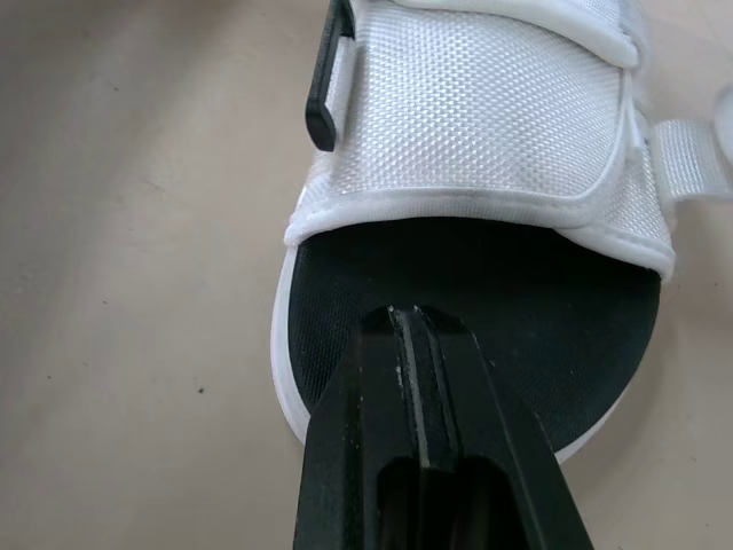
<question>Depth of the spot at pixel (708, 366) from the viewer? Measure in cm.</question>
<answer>12.8</answer>
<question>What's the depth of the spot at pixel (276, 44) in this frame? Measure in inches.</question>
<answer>6.8</answer>
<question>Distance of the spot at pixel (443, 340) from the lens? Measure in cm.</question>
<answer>7.0</answer>
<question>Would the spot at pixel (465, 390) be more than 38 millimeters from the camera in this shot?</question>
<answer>Yes.</answer>
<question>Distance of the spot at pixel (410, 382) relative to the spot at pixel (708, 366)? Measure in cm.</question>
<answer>11.4</answer>
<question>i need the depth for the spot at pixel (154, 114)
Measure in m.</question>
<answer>0.147</answer>
